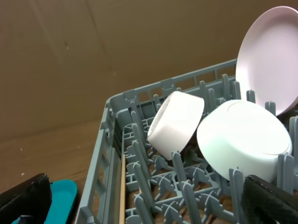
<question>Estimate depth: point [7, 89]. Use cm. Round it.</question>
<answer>Close to 64 cm.</answer>
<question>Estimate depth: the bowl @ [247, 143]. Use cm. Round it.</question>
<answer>Close to 24 cm.</answer>
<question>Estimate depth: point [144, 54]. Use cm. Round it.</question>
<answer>Close to 58 cm.</answer>
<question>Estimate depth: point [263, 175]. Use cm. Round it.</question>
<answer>Close to 23 cm.</answer>
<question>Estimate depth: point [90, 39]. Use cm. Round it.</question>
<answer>Close to 57 cm.</answer>
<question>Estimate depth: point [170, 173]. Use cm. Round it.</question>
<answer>Close to 32 cm.</answer>
